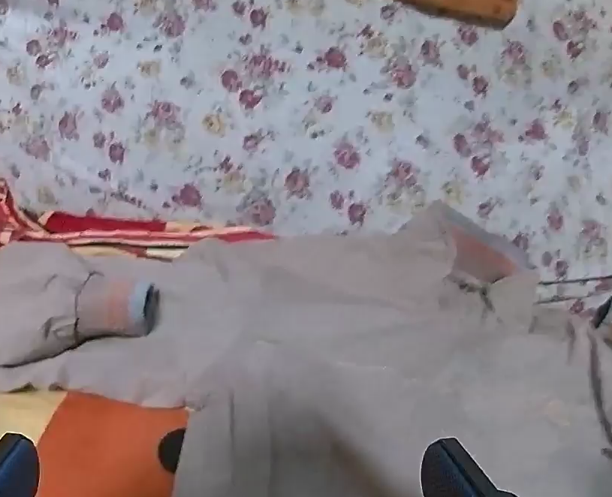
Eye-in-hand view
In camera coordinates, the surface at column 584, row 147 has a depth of 518 millimeters.
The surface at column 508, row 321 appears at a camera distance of 458 millimeters.
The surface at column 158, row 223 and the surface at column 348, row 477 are 344 millimeters apart.
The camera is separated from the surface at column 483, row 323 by 453 millimeters.
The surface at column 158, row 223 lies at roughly 490 millimeters from the camera.
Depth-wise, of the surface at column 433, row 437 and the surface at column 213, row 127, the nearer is the surface at column 433, row 437.
